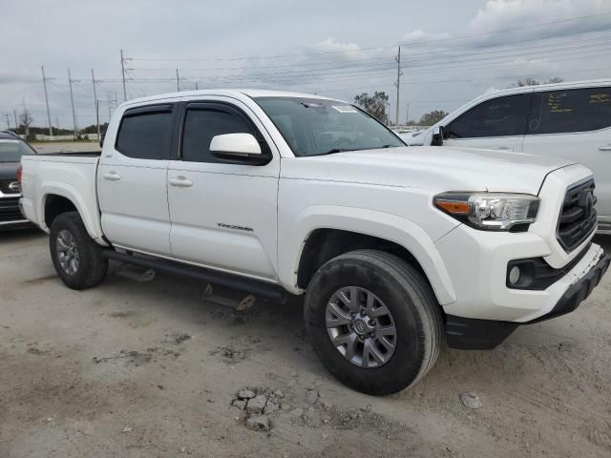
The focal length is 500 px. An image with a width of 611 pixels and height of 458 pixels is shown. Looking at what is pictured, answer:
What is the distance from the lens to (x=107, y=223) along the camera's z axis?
4598 millimetres

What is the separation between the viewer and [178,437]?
8.84 ft

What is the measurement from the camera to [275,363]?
352cm

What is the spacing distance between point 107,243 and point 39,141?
230ft

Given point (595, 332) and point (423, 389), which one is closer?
point (423, 389)

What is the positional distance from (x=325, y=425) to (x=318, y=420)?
0.06 m

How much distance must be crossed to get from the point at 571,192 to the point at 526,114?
145 inches

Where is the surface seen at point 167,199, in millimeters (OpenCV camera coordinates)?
(-1082, -228, 3953)

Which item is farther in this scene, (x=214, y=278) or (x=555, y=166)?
(x=214, y=278)

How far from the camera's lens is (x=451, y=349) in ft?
11.8

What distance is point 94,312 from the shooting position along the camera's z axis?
4578 mm

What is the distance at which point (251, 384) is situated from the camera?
127 inches

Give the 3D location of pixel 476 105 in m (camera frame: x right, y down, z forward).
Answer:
(2.23, -1.61, 6.55)

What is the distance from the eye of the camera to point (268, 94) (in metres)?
3.87

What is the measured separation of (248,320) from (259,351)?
64cm

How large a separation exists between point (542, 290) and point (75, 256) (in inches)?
170

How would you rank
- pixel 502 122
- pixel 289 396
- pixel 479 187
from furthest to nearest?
pixel 502 122
pixel 289 396
pixel 479 187

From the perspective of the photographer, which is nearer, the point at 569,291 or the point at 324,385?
the point at 569,291

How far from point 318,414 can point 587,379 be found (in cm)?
175

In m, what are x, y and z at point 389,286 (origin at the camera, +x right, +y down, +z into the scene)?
(0.46, 0.32, 2.77)

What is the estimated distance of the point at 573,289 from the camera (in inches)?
105

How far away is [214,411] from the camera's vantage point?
9.63 ft

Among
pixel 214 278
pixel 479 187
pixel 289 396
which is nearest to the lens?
pixel 479 187
